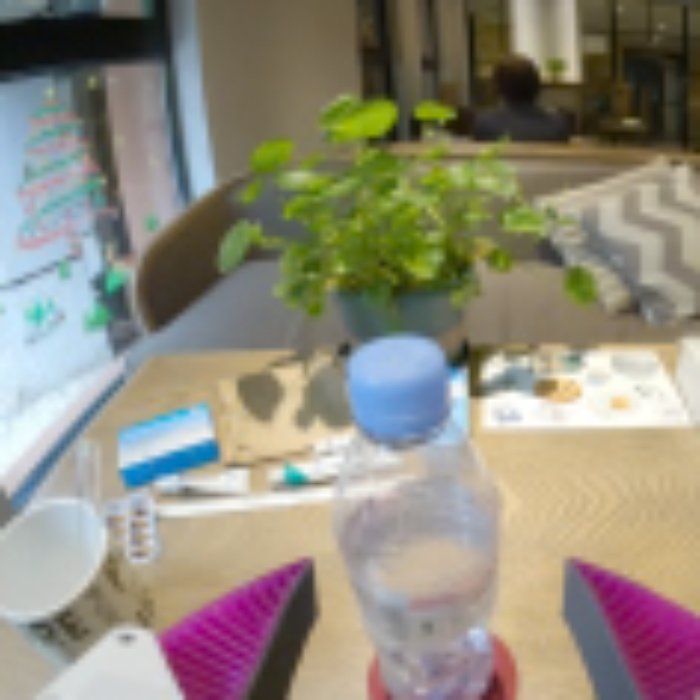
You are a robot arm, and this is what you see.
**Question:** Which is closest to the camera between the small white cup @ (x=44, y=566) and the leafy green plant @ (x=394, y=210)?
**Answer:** small white cup

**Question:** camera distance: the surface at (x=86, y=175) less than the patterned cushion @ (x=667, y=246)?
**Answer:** no

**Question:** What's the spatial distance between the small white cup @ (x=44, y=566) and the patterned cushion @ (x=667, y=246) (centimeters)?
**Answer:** 130.9

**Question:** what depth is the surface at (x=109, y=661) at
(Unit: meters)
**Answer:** 0.084

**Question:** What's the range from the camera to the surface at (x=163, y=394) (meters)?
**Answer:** 0.622

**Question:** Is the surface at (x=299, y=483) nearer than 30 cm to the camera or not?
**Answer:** no

